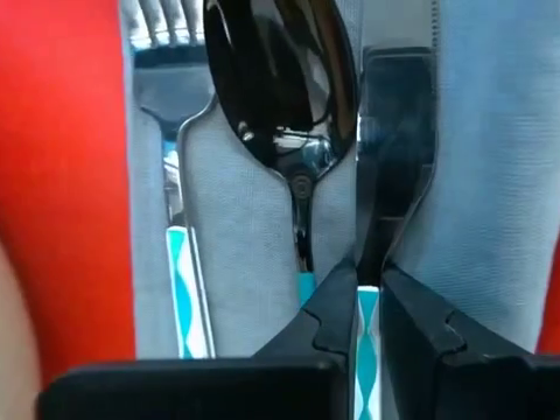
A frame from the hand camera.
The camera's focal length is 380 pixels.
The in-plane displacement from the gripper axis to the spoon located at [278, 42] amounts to 24 millimeters to the left and 62 millimeters up.
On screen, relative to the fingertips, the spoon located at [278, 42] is higher.
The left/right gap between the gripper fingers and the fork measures 55 millimeters to the left.
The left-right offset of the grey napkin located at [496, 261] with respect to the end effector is 32 millimeters to the right.
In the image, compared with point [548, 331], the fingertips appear higher.
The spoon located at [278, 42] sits 67 millimeters from the gripper's fingertips.
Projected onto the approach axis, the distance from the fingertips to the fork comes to 13 millimeters.
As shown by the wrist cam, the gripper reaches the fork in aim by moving up.
